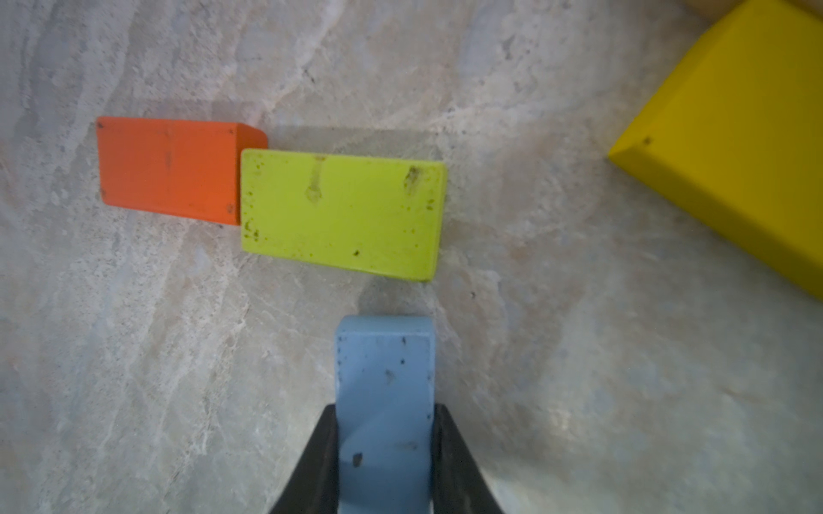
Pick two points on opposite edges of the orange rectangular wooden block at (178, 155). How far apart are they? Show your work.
Actual size ≈ 3.0 cm
Edge pixels: (169, 214), (184, 120)
Apparent size = √((184 − 169)² + (214 − 120)²) = 95 px
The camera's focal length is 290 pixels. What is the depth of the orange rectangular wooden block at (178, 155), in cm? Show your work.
Depth = focal length × actual size ÷ apparent size = 290 × 3.0 ÷ 95 = 9.2 cm
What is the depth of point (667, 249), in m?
0.078
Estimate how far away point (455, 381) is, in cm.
9.8
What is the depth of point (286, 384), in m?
0.116
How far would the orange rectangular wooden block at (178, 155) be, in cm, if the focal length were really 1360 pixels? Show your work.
Depth = focal length × actual size ÷ apparent size = 1360 × 3.0 ÷ 95 = 42.9 cm
